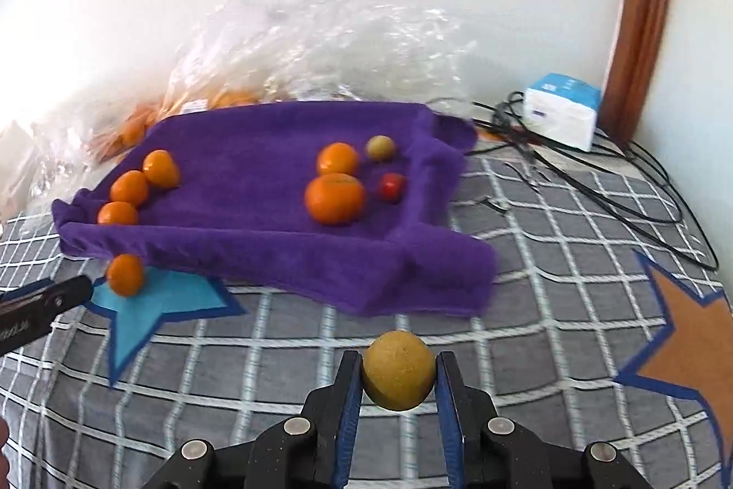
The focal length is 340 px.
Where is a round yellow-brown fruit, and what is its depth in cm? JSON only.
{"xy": [399, 377], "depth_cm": 10.2}
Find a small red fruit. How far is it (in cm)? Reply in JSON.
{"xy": [392, 186], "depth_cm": 24.9}
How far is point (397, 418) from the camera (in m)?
0.16
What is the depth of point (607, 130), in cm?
45.4
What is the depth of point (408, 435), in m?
0.15
